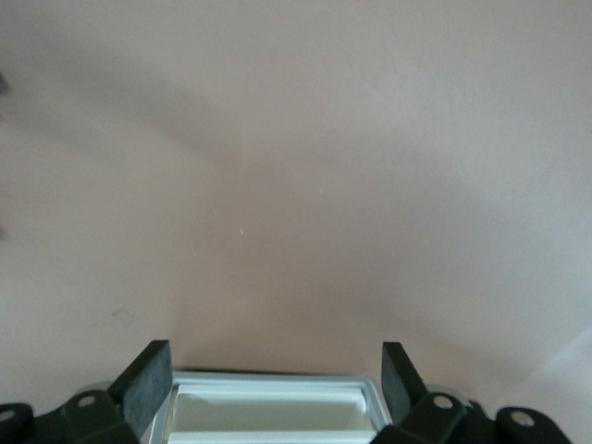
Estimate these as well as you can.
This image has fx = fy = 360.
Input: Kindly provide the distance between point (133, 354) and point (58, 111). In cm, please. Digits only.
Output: 30.2
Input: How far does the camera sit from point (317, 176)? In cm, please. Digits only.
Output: 36.6
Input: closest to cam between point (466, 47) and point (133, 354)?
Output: point (466, 47)
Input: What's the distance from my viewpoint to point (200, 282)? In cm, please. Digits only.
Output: 41.4
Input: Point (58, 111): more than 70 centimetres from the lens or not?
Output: No.
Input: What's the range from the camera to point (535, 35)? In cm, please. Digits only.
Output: 32.2
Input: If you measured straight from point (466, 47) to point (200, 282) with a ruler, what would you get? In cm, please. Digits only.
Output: 36.2
